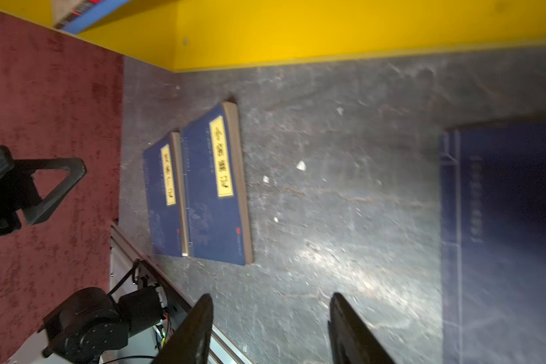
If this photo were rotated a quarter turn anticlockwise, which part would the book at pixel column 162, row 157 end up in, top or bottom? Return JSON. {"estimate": "bottom"}
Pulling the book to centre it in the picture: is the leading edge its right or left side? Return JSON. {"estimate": "right"}
